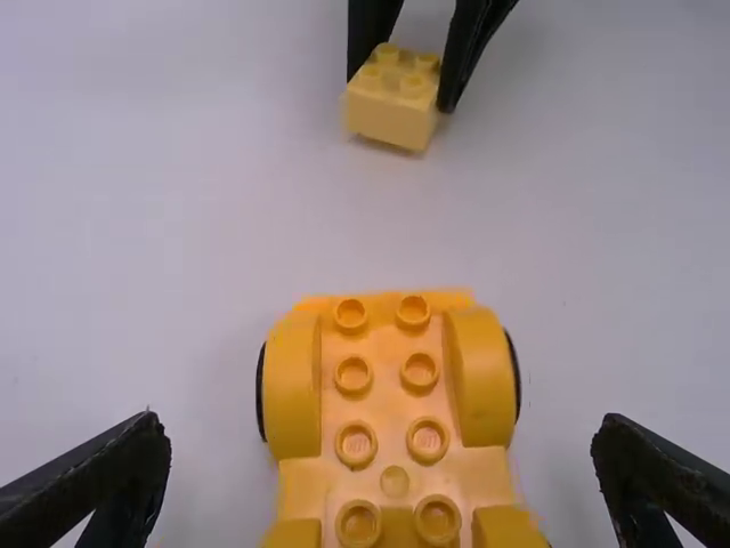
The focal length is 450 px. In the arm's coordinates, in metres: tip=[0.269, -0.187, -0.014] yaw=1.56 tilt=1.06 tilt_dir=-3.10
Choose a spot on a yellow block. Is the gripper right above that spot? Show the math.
Yellow block: pixel (391, 91)
Where the gripper would land: (378, 445)
Offset right in the picture ≈ 0.006 m
Offset up in the picture ≈ 0.122 m
Picture right, in the arm's axes = (cos(yaw), sin(yaw)) = (cos(1.56), sin(1.56)) = (0.011, 1.000)
Picture up, in the arm's axes = (-sin(yaw), cos(yaw)) = (-1.000, 0.011)
Move = offset right × picture right + offset up × picture up = 0.006 × (0.011, 1.000) + 0.122 × (-1.000, 0.011) = (-0.122, 0.007) m
Target = tip + move = (0.269, -0.187) + (-0.122, 0.007) = (0.147, -0.180) m
Length of the move = √((-0.122)² + 0.007²) = 0.122 m
Lined up (within 0.02 m)? 0.122 ≥ 0.02, so no
